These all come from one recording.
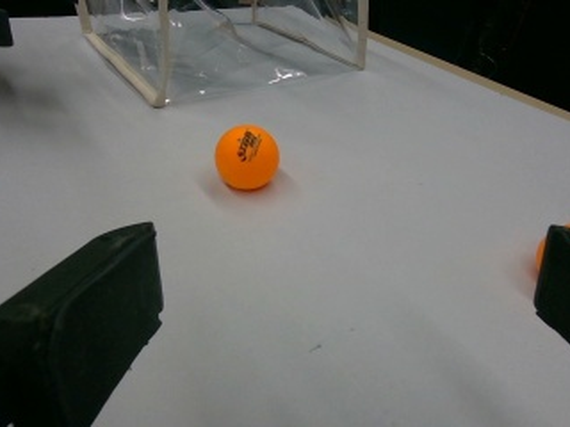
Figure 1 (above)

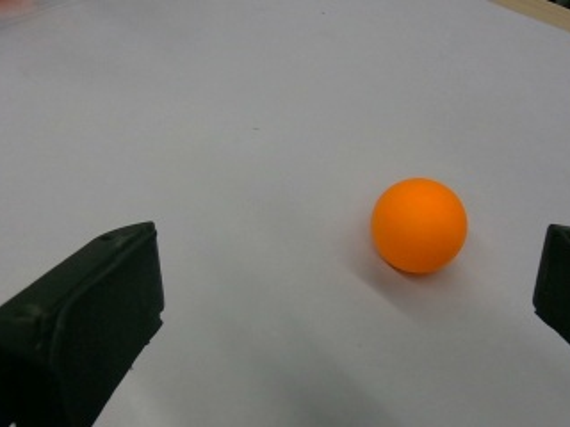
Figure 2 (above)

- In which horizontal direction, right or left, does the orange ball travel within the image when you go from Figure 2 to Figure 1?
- Left.
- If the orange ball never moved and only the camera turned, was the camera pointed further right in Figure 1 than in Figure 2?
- Yes.
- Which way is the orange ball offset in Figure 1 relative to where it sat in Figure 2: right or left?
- Left.
